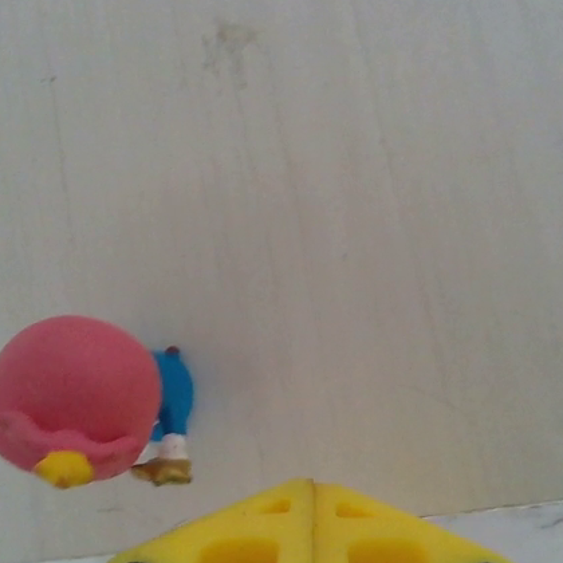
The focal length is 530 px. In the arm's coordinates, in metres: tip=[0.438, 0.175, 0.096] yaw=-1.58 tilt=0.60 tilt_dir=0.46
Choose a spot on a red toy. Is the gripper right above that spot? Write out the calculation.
Red toy: pixel (69, 397)
Where the gripper would land: (336, 488)
Offset right in the image ≈ -0.033 m
Offset up in the image ≈ 0.021 m
Image right, in the arm's axes = (cos(yaw), sin(yaw)) = (cos(-1.58), sin(-1.58)) = (-0.009, -1.000)
Image up, in the arm's axes = (-sin(yaw), cos(yaw)) = (1.000, -0.009)
Move = offset right · image right + offset up · image up = -0.033 · (-0.009, -1.000) + 0.021 · (1.000, -0.009) = (0.021, 0.033) m
Goal = tip + move = (0.438, 0.175) + (0.021, 0.033) = (0.459, 0.208) m
Length of the move = √(0.021² + 0.033²) = 0.039 m
Lined up (within 0.02 m)? 0.039 ≥ 0.02, so no
